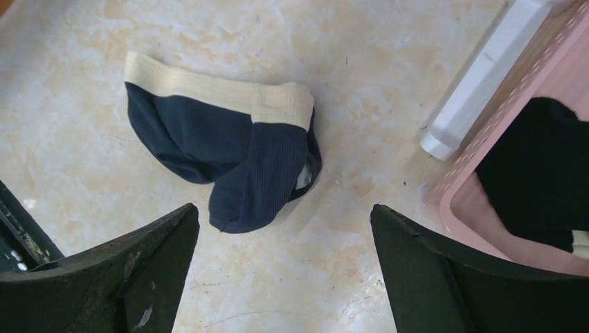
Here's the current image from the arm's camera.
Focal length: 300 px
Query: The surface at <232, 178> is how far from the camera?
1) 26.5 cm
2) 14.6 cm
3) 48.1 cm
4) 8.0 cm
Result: 1
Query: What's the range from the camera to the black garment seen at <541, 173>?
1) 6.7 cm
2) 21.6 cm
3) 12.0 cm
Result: 2
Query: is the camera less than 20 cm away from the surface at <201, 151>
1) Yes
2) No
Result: 2
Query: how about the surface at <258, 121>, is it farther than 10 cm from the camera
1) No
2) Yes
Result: 2
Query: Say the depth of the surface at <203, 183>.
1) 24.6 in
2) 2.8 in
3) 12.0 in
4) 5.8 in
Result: 3
